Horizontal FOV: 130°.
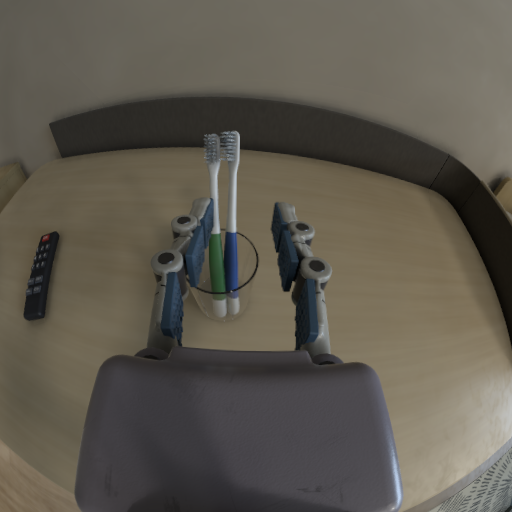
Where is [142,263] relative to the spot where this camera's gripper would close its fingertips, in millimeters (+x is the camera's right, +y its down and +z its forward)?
(-151, 28, 149)

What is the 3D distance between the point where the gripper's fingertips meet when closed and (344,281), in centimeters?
21.4

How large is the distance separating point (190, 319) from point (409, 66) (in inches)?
24.82

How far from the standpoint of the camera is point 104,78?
1.068 feet

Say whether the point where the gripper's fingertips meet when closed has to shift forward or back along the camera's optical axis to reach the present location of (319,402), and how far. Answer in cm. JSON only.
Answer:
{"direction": "back", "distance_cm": 9.7}

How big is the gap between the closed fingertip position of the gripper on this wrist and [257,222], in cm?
21.3

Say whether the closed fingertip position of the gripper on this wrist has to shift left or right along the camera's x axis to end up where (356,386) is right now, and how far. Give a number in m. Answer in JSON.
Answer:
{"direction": "right", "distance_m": 0.033}

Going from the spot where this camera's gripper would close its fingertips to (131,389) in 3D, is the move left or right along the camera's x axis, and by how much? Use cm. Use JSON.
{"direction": "left", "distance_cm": 2.0}

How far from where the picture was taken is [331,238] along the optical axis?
34.3cm

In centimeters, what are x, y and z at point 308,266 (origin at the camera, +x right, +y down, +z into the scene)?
(2.3, 0.5, 9.8)

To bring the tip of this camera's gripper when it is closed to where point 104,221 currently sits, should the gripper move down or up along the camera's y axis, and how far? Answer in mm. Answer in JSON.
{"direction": "up", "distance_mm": 43}

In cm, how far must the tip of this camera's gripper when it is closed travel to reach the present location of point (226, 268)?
9.4

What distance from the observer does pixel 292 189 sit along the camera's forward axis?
40.6 centimetres

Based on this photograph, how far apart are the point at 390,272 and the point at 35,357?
549 mm

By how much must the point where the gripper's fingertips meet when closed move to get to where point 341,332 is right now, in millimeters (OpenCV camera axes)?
(114, 112, 116)

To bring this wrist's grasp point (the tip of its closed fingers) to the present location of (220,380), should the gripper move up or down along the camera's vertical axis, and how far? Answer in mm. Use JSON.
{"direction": "down", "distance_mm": 45}

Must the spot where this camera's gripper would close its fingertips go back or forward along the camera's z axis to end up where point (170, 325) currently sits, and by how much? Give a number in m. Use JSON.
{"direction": "back", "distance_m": 0.068}

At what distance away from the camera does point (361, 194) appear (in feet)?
1.394

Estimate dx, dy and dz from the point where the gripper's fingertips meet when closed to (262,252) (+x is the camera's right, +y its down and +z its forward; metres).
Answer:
(0.017, 0.012, 0.177)

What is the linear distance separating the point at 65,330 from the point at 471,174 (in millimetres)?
923
